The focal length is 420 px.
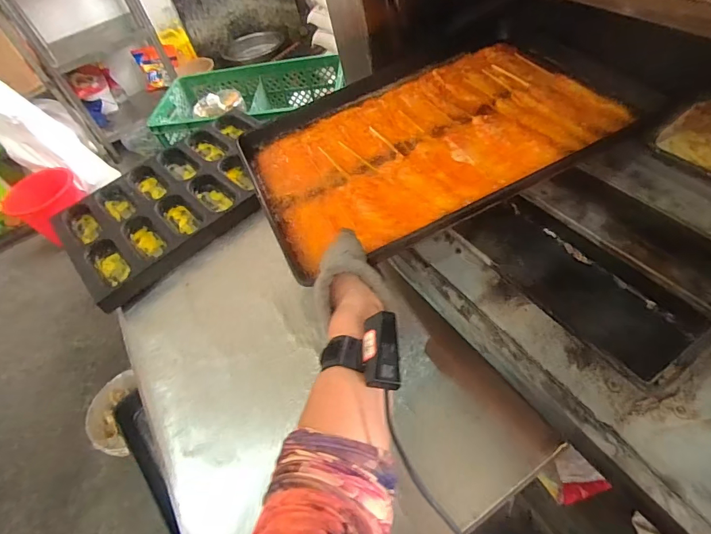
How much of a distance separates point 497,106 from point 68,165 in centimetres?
240.3

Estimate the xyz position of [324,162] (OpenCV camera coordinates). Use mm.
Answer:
(-55, -184, 740)

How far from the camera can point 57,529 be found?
52.00 inches

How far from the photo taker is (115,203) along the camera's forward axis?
1.16 meters

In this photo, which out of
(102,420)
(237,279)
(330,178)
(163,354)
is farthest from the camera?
(102,420)

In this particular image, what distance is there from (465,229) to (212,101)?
1.07m

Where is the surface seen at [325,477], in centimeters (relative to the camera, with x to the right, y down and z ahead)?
(-2.5, 17.1, 34.2)

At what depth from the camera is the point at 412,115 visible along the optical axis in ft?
2.52

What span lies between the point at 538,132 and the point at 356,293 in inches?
16.64

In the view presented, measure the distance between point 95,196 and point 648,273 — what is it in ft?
4.11

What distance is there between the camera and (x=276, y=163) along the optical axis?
0.76 meters

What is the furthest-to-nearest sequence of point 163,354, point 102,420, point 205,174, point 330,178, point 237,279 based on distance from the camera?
1. point 102,420
2. point 205,174
3. point 237,279
4. point 163,354
5. point 330,178

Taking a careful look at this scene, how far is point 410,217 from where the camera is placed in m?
0.61

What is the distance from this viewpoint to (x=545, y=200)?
0.62m

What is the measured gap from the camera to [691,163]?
0.57 m

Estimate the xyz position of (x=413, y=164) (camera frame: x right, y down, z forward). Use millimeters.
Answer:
(94, -167, 682)

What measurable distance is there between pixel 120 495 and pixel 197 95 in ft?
4.71

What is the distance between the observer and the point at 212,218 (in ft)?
3.21

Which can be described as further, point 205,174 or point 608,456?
point 205,174

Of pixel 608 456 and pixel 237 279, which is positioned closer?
pixel 608 456

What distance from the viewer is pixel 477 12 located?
2.752ft

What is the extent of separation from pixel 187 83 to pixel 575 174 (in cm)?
152.0
